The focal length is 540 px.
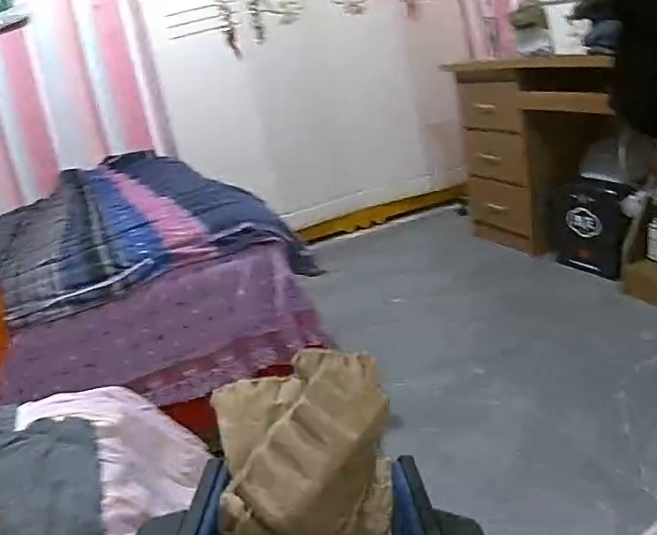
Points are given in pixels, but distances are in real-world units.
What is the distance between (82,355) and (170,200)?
53.4cm

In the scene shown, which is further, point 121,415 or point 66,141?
point 66,141

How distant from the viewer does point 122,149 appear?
8.911 feet

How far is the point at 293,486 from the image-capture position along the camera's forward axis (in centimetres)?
9.7

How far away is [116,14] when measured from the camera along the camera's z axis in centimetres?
251.2

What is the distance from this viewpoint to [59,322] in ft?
3.004

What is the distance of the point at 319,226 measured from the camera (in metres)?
2.571

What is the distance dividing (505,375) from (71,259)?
104.7 centimetres

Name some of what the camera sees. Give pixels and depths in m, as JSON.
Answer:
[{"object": "crumpled brown paper wad", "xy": [305, 483], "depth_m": 0.097}]

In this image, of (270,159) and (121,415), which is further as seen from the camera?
(270,159)

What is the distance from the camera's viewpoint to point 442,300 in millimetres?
1759

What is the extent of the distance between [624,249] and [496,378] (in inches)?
26.61

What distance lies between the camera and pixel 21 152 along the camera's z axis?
2.504 m

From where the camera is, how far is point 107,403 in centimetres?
56.5

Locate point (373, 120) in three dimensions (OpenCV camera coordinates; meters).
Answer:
(0.215, -0.706, 2.551)

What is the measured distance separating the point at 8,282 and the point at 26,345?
196 mm

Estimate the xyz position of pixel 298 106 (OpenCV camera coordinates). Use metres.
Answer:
(-0.133, -0.732, 2.401)

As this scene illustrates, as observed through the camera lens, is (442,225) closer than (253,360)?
No
